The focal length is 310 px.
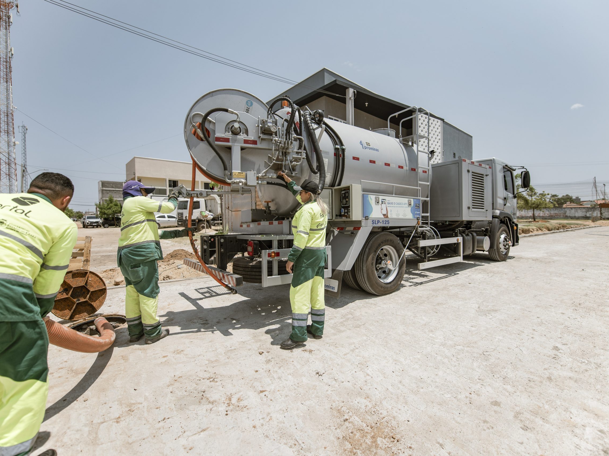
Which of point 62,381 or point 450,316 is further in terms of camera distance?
point 450,316

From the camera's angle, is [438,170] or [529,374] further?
[438,170]

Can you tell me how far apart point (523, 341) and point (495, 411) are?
63.1 inches

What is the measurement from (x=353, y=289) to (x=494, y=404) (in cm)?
360

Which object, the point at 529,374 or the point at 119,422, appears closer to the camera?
the point at 119,422

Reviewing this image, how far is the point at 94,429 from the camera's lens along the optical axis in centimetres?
216

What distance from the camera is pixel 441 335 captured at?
12.0 ft

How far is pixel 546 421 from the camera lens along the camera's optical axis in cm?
213

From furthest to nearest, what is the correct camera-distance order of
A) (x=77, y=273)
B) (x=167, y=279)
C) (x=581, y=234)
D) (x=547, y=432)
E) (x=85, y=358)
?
1. (x=581, y=234)
2. (x=167, y=279)
3. (x=77, y=273)
4. (x=85, y=358)
5. (x=547, y=432)

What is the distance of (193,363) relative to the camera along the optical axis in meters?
3.08

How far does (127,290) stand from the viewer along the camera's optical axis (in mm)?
3469

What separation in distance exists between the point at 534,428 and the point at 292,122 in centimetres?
384

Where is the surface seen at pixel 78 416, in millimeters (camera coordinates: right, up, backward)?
(-1650, -1376, -2295)

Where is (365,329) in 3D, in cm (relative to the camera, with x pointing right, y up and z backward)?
(77, -128, -389)

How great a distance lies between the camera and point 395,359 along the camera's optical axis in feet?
10.1

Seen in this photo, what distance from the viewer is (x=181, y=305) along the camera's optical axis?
4.95 meters

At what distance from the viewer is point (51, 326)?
7.30 feet

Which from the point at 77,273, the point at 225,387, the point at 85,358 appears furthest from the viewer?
the point at 77,273

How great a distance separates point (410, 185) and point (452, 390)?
438cm

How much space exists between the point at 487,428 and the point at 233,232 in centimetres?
431

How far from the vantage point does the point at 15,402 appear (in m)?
1.64

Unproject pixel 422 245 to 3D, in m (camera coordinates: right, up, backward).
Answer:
(2.36, -0.34, -6.14)

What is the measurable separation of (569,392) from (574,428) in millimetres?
521
